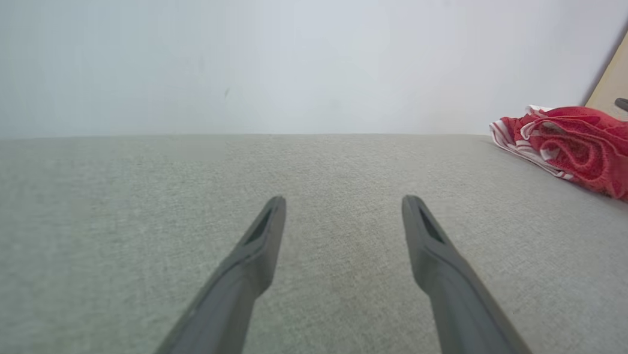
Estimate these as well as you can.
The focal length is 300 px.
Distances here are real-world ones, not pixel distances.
spatial distance the spot at pixel column 262, row 120 to the spot at pixel column 561, row 228:
0.385 metres
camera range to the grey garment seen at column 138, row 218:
Can't see any grey garment
pixel of the white wall:
column 256, row 45
